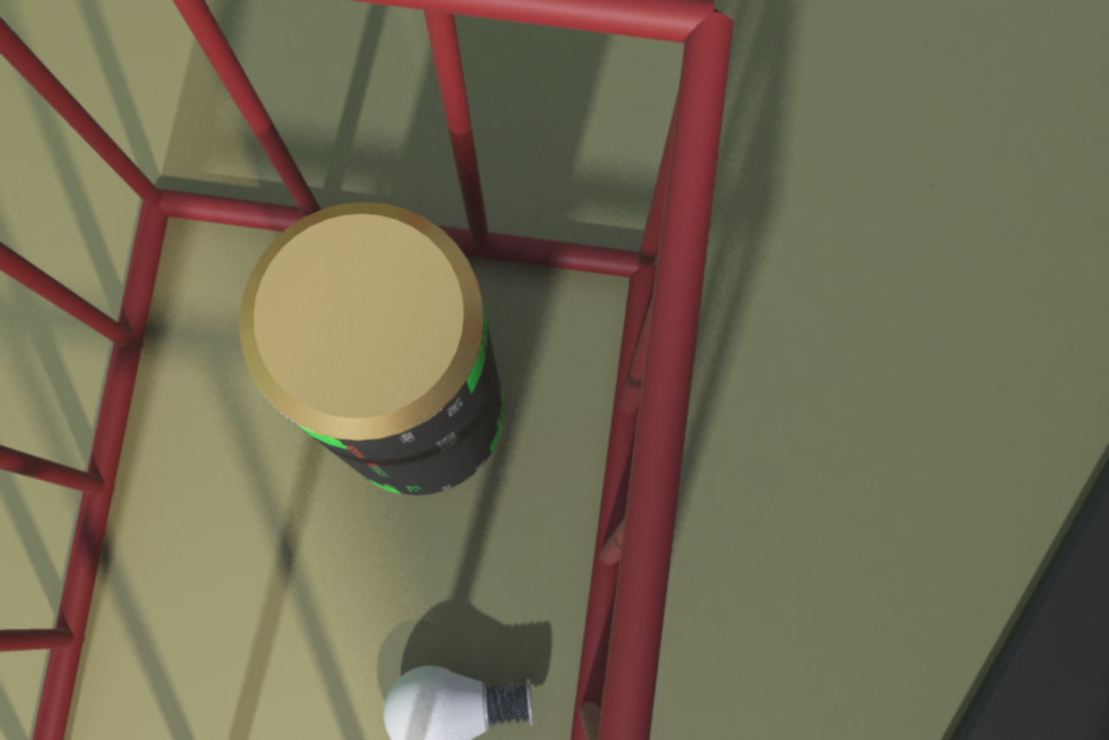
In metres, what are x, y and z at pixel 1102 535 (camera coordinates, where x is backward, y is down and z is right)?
(-0.392, 0.050, 0.166)

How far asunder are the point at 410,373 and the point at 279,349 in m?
0.028

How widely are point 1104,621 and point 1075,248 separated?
119 mm

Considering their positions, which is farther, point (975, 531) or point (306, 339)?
point (975, 531)

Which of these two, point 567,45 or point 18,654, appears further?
point 567,45

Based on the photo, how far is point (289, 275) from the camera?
0.279 meters

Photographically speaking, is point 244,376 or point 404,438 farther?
point 244,376

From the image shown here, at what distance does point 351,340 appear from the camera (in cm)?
27.6

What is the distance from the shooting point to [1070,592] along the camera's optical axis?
15.32 inches

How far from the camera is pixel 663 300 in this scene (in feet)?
0.755

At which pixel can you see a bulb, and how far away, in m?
(451,705), 0.369 m

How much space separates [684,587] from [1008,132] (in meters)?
0.184

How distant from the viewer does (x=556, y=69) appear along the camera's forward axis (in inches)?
16.97

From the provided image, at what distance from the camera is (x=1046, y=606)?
15.29 inches

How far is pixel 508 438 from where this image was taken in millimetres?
408

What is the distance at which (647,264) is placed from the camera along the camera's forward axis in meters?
0.400

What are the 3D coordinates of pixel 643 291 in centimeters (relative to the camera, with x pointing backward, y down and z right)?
(-40.6, -2.5, 2.8)

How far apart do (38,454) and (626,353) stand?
187 mm
